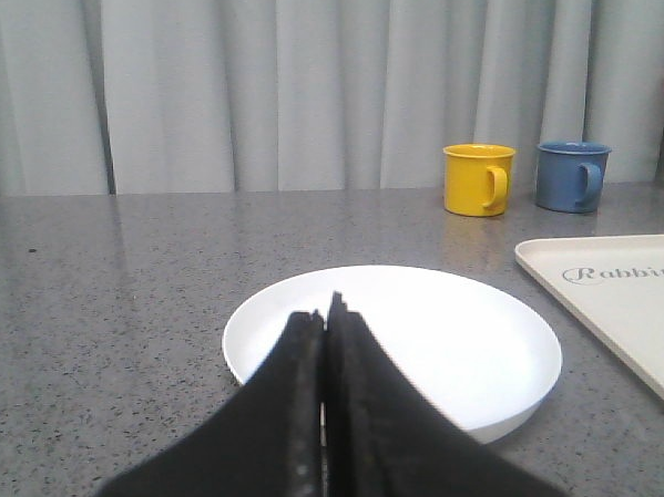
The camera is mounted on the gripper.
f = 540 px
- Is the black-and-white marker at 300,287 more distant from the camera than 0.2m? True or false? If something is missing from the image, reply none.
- none
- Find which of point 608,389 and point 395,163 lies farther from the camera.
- It's point 395,163.
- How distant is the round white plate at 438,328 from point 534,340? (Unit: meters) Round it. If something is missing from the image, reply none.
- Estimated: 0.06m.
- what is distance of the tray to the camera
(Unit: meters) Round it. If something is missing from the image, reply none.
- The depth is 0.40m.
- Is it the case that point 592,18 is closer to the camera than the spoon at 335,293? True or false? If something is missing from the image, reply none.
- none
